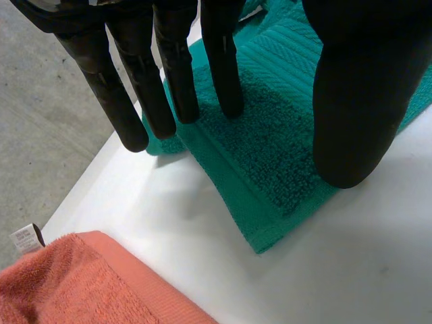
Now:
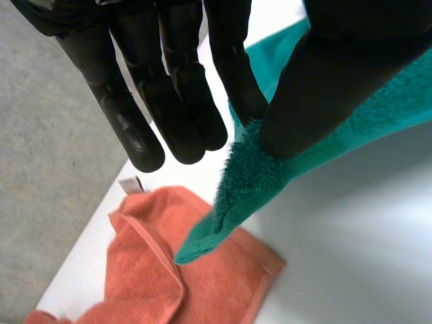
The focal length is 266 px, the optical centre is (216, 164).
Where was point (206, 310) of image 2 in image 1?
out of view
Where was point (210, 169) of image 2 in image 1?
[141, 198]
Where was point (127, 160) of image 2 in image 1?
[54, 214]
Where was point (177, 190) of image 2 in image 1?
[87, 238]
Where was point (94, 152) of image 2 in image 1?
[3, 204]
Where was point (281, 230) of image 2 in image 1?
[262, 288]
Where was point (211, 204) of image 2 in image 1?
[135, 253]
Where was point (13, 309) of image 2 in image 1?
out of view
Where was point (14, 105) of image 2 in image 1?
out of view
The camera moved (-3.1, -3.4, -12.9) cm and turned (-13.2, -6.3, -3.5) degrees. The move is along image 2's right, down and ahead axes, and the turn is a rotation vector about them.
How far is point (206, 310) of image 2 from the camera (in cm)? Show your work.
Match in image 1: out of view, so can't triangulate
Depth by eye ≈ 24.0 cm
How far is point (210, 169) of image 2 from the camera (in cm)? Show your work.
Match in image 1: (141, 198)
Lens distortion: small
With the camera's turn undone = (141, 198) rotated by (13.2, 6.3, 3.5) degrees = (172, 133)
Disparity in x = 172 - 210 = -38 px
Pixels from centre = 172 - 216 = -44 px
Depth = (focal length * move right - pixels from centre * move ahead) / disparity = (266 * (-3.1) - (-44) * (-12.9)) / (-38) = (-824.6 - 567.6) / (-38) = -1392.2 / (-38) = 36.6 cm
